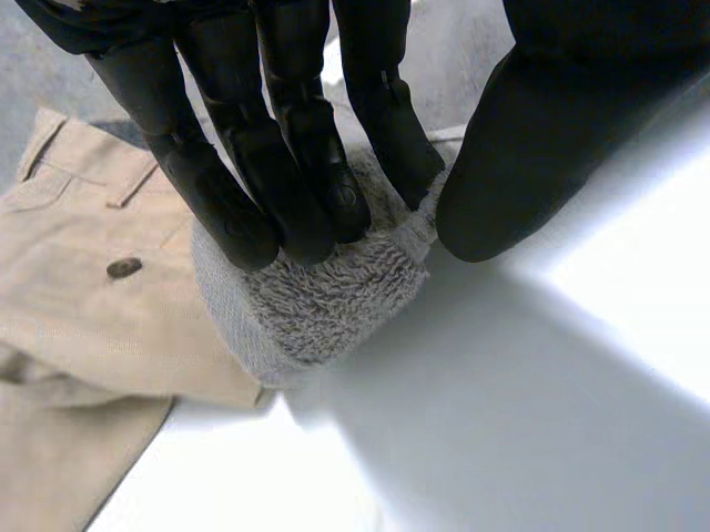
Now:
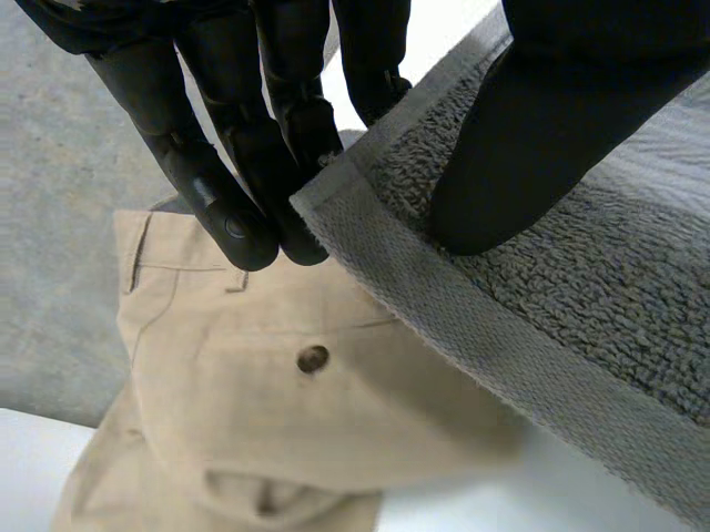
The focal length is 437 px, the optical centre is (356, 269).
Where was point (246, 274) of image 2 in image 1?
[131, 195]
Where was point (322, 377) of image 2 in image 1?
[119, 283]
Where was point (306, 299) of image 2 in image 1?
[160, 226]
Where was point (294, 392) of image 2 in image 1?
[86, 289]
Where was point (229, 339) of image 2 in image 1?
[70, 238]
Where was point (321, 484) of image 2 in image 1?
[63, 367]
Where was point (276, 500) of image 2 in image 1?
[25, 374]
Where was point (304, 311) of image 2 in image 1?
[151, 235]
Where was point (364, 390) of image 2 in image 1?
[144, 302]
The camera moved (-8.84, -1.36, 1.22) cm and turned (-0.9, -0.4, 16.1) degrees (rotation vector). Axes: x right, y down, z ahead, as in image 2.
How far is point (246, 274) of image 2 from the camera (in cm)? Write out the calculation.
Same point in image 1: (131, 195)
Lens distortion: small
With the camera's turn undone = (131, 195) rotated by (0.9, 0.4, -16.1) degrees = (122, 253)
Parallax in x = 122 − 246 = -124 px
Pixels from centre = 122 − 356 = -234 px
Depth = (focal length × move right − pixels from centre × move ahead) ÷ parallax = (437 × (-8.84) − (-234) × 1.22) ÷ (-124) = (-3863.08 − (-285.48)) ÷ (-124) = -3577.6 ÷ (-124) = 28.9 cm
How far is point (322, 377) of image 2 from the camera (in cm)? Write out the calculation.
Same point in image 1: (119, 283)
Lens distortion: small
With the camera's turn undone = (119, 283) rotated by (0.9, 0.4, -16.1) degrees = (135, 341)
Parallax in x = 135 − 322 = -187 px
Pixels from centre = 135 − 356 = -221 px
Depth = (focal length × move right − pixels from centre × move ahead) ÷ parallax = (437 × (-8.84) − (-221) × 1.22) ÷ (-187) = (-3863.08 − (-269.62)) ÷ (-187) = -3593.46 ÷ (-187) = 19.2 cm
